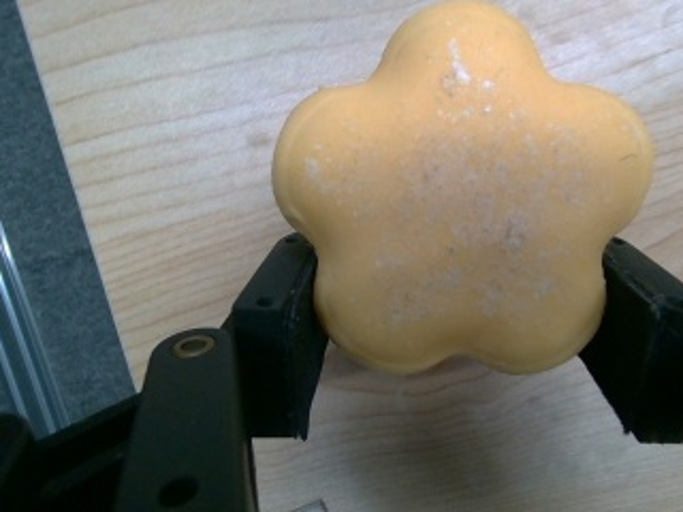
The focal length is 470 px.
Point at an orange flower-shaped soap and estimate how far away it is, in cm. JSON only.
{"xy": [462, 167], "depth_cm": 7.2}
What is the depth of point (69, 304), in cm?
81.5
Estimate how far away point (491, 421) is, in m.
0.120
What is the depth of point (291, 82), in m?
0.112
